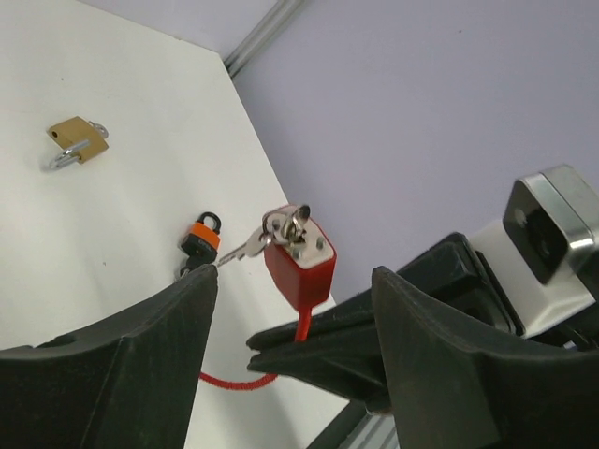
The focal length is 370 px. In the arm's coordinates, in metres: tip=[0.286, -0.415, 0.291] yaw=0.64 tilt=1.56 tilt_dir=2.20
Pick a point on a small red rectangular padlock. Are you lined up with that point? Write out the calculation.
Small red rectangular padlock: at (300, 266)
Spot straight below the gripper: (291, 275)
Gap right in the image ≈ -0.003 m
Gap up in the image ≈ -0.001 m
Image right, in the arm's axes = (cos(yaw), sin(yaw)) = (cos(0.64), sin(0.64)) = (0.802, 0.597)
Image up, in the arm's axes = (-sin(yaw), cos(yaw)) = (-0.597, 0.802)
Move = gap right × image right + gap up × image up = -0.003 × (0.802, 0.597) + (-0.001) × (-0.597, 0.802) = (-0.002, -0.003) m
New position = tip + move = (0.286, -0.415) + (-0.002, -0.003) = (0.284, -0.418) m
Distance to move = √((-0.002)² + (-0.003)²) = 0.004 m
Lined up (within 0.02 m)? 0.004 < 0.02, so yes
